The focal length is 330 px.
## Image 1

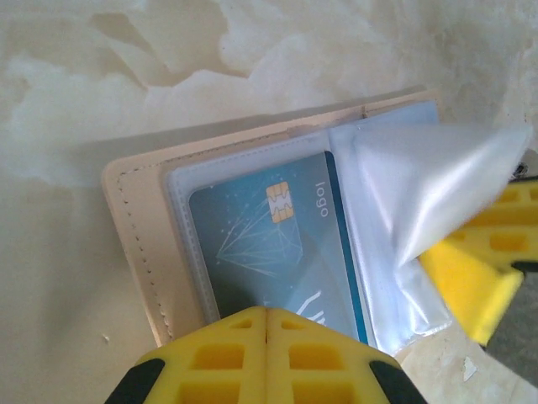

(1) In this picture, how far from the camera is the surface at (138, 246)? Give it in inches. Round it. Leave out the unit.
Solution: 3
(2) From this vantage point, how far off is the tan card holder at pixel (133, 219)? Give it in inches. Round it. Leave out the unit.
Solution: 3
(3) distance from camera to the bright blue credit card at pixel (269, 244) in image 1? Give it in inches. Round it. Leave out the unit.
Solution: 4
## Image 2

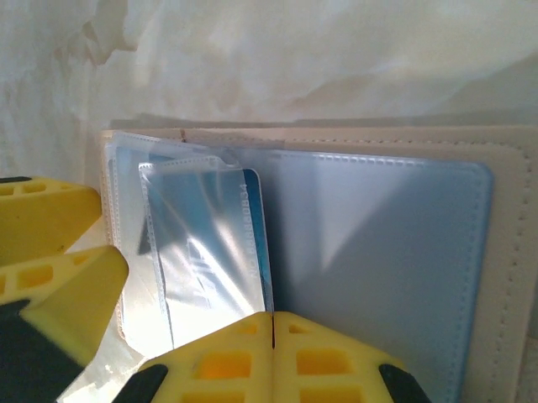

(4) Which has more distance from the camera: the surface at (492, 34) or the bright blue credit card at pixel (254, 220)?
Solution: bright blue credit card at pixel (254, 220)
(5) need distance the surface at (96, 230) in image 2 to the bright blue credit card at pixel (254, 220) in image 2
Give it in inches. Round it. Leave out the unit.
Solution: 5
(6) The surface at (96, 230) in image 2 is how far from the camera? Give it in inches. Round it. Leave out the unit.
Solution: 7
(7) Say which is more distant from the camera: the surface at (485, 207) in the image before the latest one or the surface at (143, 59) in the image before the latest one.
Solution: surface at (485, 207) in the image before the latest one
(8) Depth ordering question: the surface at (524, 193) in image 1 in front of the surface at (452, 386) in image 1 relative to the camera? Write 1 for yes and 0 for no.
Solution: 1
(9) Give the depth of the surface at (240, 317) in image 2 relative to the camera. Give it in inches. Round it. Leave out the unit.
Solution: 4
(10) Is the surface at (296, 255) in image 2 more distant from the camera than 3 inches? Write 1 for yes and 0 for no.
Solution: 1
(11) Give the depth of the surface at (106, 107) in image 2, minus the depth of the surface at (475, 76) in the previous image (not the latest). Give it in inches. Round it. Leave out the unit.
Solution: -2
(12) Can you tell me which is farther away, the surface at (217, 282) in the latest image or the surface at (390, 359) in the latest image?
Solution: surface at (217, 282) in the latest image
